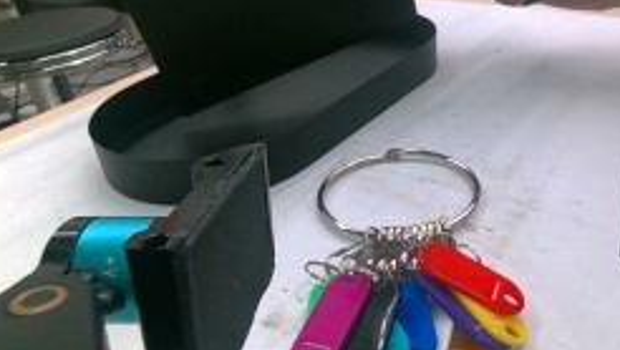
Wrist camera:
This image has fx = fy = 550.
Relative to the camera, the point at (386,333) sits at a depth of 0.198 meters.
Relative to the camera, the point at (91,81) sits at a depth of 2.401 meters.
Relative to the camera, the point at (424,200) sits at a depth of 0.289 meters.
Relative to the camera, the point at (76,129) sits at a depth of 0.430 meters.
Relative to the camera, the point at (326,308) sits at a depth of 0.215 meters.
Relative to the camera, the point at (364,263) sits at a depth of 0.235 meters.
